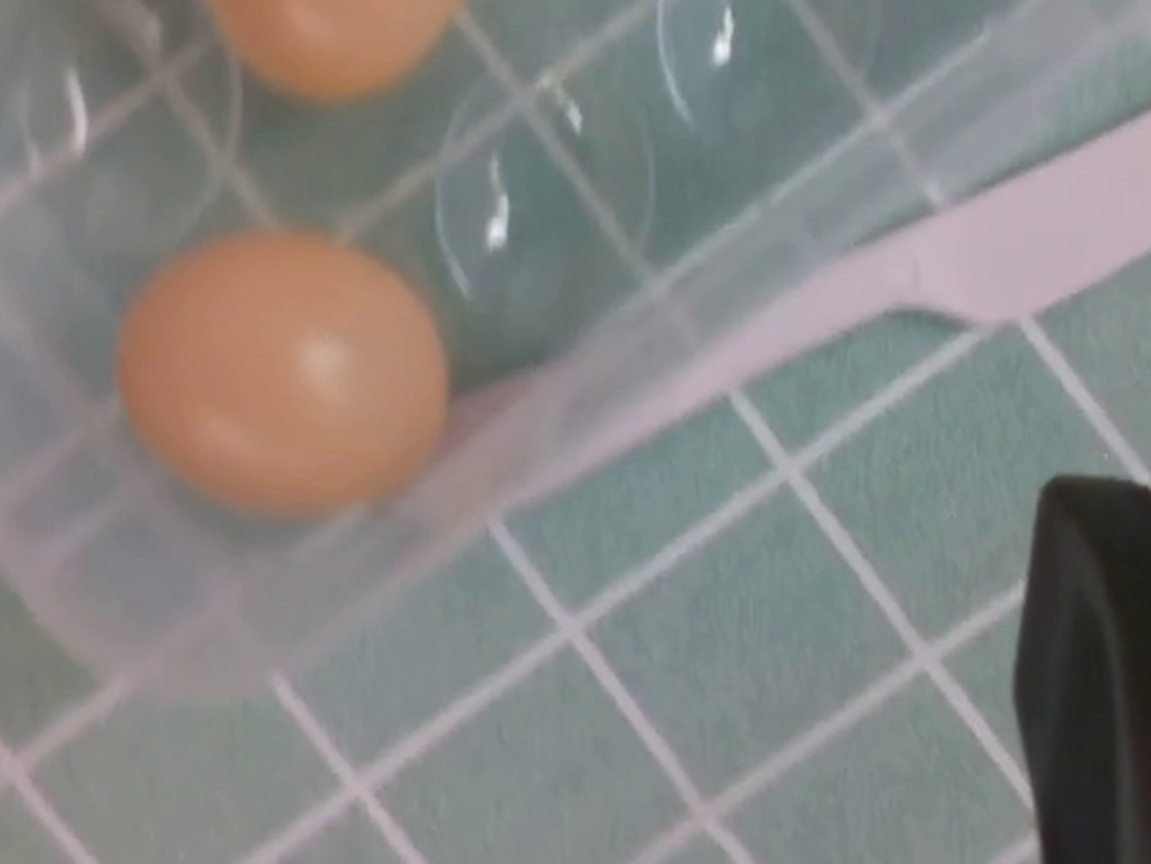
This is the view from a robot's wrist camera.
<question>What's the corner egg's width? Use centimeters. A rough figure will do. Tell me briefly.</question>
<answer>Probably around 5 centimetres.</answer>
